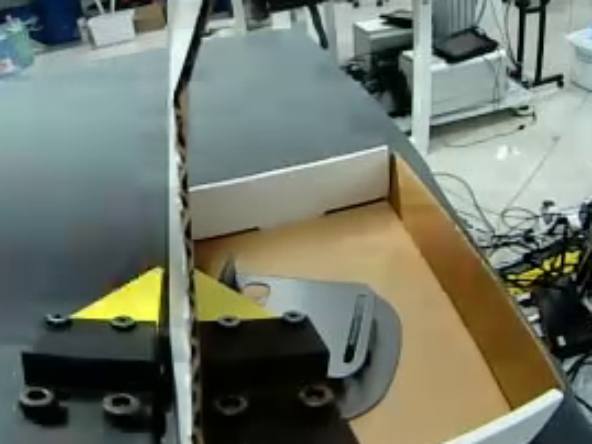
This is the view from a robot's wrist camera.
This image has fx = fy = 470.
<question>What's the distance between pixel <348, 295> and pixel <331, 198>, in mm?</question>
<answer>about 90 mm</answer>
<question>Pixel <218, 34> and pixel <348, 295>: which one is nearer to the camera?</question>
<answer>pixel <348, 295></answer>
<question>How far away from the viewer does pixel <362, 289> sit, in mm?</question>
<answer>about 234 mm</answer>
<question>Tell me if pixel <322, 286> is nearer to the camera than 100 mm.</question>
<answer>no</answer>
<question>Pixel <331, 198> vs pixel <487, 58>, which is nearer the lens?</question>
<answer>pixel <331, 198></answer>
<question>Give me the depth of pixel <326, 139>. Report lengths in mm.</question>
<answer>about 391 mm</answer>
